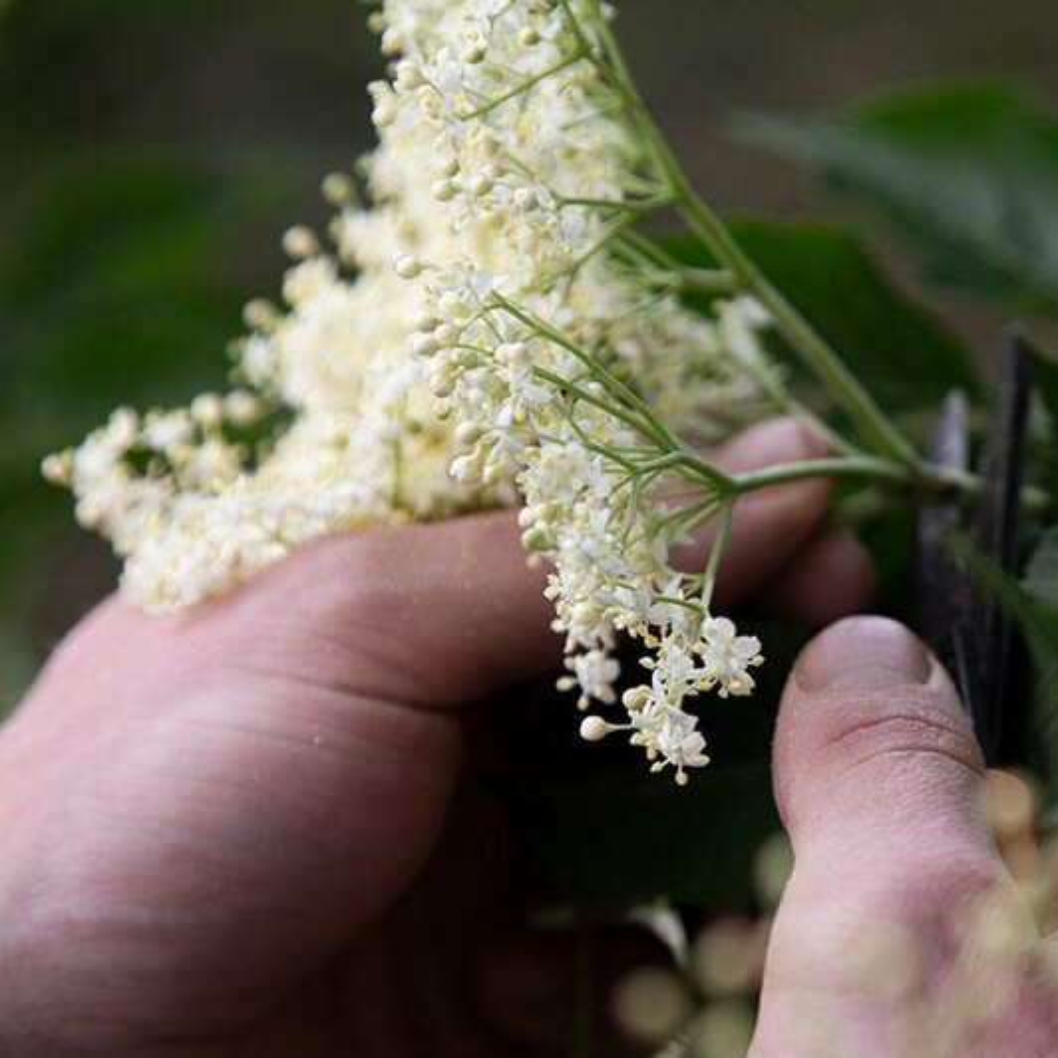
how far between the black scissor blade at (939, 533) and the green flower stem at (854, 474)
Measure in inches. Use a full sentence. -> As the crow flies, the black scissor blade at (939, 533) to the green flower stem at (854, 474) is 0.5 in.
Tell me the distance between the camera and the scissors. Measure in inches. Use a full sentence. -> Seen from the camera, the scissors lie at a depth of 12.7 in.
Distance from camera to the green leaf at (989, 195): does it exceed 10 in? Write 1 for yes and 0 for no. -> 1
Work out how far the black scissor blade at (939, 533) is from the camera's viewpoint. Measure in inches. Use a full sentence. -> From the lens, the black scissor blade at (939, 533) is about 13.3 in away.
